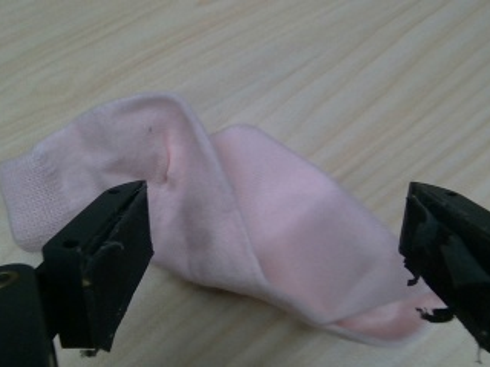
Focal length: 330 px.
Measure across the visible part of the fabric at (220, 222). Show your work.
Physical size ≈ 6.1 cm
Opposite edges: (204, 284), (247, 126)
Size in the image = sqrt((247 - 204)^2 + (284 - 126)^2) = 164 px
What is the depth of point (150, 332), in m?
0.116
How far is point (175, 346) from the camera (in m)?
0.115
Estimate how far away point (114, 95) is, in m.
0.142
